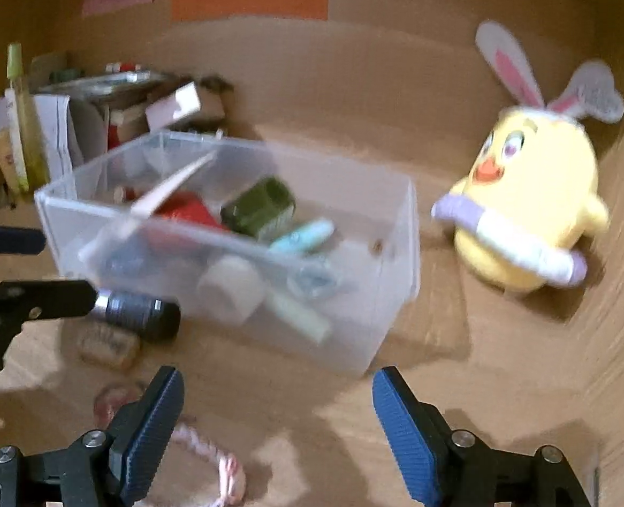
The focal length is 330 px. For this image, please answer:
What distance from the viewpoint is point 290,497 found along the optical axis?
12.3 cm

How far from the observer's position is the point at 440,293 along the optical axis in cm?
27.1

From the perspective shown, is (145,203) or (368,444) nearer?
(368,444)

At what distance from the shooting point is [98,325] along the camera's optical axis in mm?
173

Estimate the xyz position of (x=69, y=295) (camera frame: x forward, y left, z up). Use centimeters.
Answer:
(12.2, 11.2, -1.7)

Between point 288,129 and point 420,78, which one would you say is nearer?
point 420,78

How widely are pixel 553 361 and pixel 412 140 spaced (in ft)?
0.92

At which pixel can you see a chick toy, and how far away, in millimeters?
[529, 213], 220 millimeters

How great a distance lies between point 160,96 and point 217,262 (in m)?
0.27

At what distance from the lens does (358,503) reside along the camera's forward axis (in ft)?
0.41

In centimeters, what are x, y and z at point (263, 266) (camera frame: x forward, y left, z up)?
(16.1, 2.4, -0.6)

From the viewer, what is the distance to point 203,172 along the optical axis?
0.32 metres

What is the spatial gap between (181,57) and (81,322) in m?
0.36

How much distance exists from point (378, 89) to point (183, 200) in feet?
0.81

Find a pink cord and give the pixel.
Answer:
(202, 486)

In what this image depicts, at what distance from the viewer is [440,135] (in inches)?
13.86

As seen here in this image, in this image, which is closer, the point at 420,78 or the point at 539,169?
the point at 539,169

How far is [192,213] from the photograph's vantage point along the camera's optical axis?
254mm

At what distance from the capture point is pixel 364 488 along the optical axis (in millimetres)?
131
